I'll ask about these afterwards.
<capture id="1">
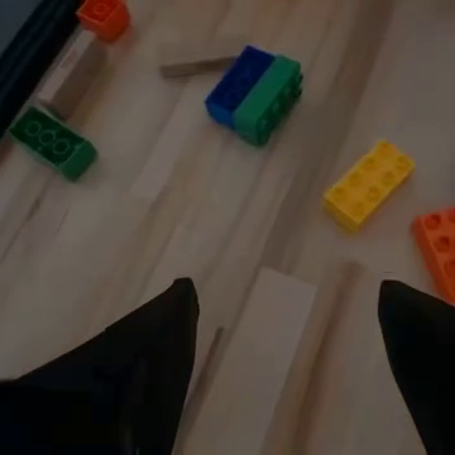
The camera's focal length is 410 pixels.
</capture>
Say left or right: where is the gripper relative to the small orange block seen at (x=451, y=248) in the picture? Left
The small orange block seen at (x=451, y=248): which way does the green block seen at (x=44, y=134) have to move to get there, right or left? Right
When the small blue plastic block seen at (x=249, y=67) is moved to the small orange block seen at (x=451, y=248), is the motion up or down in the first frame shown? Down
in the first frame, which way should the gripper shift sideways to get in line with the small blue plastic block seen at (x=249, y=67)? Left
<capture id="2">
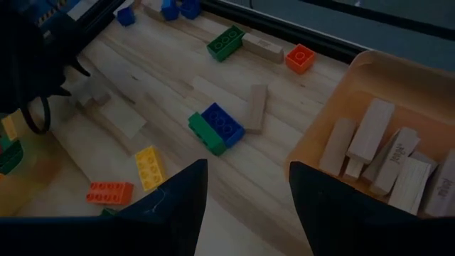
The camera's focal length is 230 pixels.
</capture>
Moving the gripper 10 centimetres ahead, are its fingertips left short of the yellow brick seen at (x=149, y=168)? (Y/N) Y
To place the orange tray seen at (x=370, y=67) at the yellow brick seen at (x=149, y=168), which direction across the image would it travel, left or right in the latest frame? Left
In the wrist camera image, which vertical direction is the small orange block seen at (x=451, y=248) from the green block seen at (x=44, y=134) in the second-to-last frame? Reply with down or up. Down
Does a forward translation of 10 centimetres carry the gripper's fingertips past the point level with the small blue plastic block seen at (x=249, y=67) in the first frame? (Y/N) N
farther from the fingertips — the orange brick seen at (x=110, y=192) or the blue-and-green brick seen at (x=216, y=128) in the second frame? The orange brick
